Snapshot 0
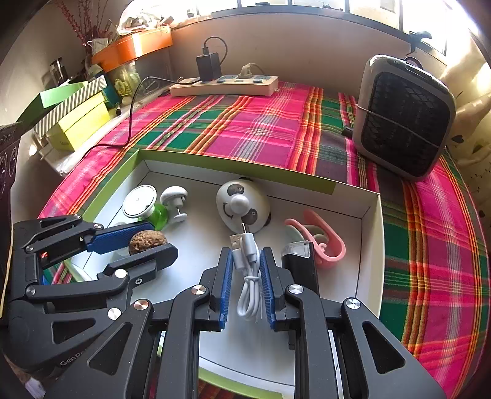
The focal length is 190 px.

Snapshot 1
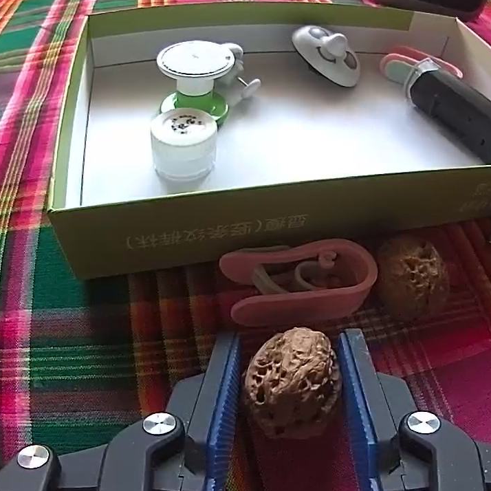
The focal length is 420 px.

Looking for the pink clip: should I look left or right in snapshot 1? right
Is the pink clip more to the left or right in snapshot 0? right
